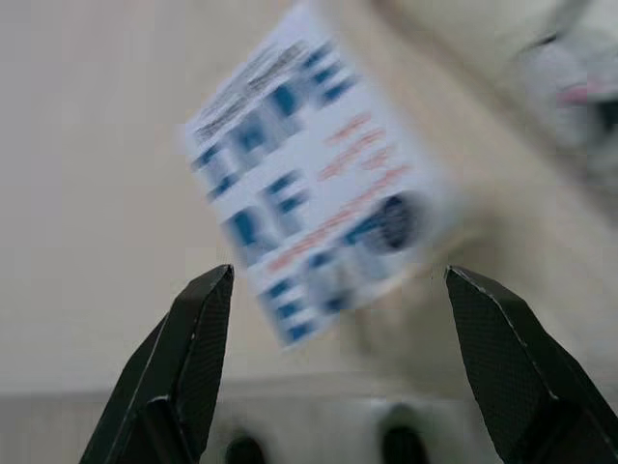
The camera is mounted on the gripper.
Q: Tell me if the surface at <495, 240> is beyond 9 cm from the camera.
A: yes
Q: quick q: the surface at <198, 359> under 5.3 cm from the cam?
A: no
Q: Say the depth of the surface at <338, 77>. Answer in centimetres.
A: It's about 26.2 cm away.
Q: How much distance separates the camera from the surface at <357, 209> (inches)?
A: It's roughly 9.2 in from the lens.
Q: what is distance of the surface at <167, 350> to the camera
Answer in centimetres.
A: Roughly 7.4 cm.
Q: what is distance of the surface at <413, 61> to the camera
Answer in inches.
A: Maybe 9.9 in.
